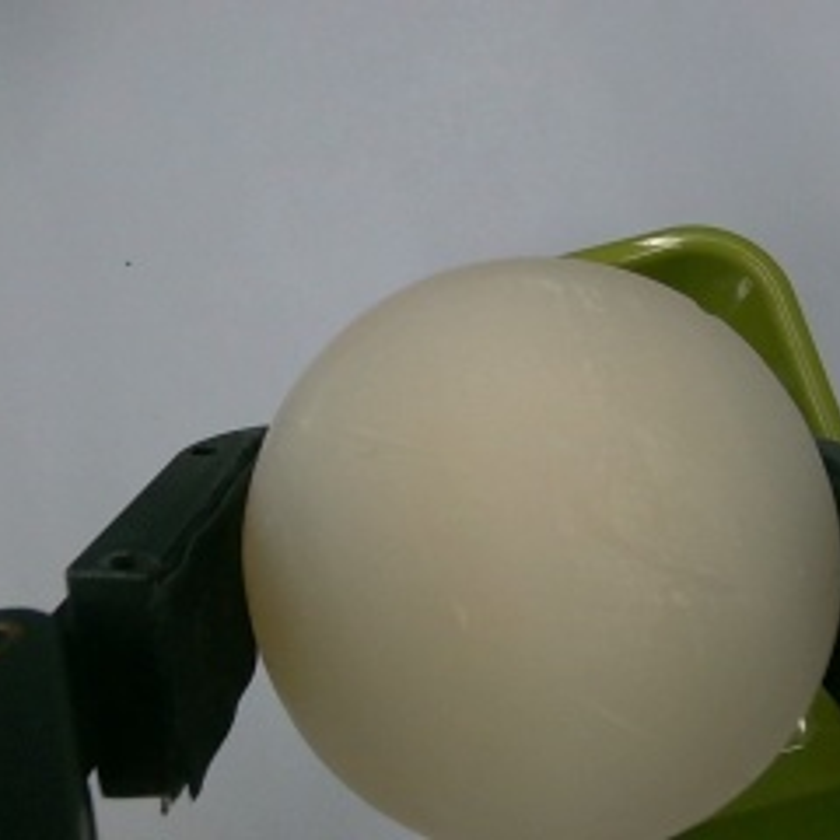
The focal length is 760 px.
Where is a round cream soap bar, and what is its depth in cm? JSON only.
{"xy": [544, 544], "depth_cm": 7.2}
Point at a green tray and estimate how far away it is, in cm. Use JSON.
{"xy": [820, 796], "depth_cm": 14.6}
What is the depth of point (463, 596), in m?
0.073
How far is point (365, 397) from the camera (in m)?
0.077
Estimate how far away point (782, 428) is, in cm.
7.8
